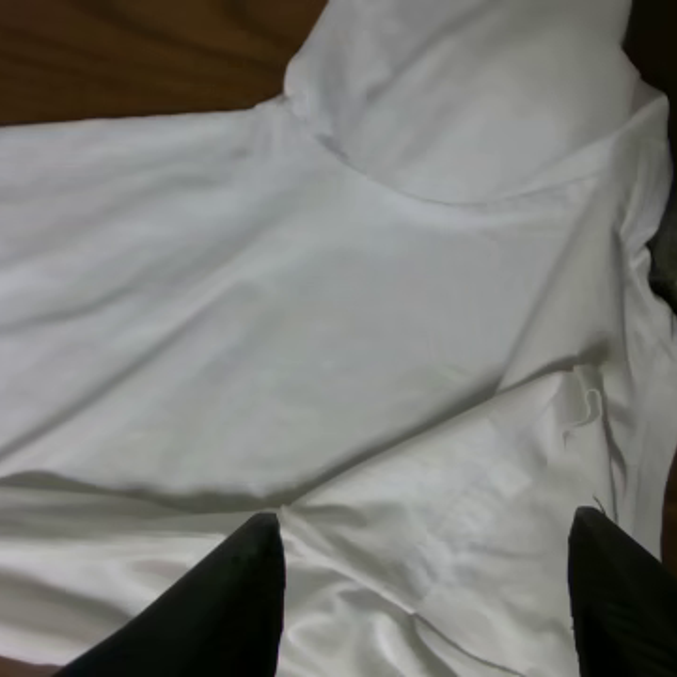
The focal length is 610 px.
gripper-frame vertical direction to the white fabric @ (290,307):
down
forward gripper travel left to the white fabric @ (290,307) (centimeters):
23
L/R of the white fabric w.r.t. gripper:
left
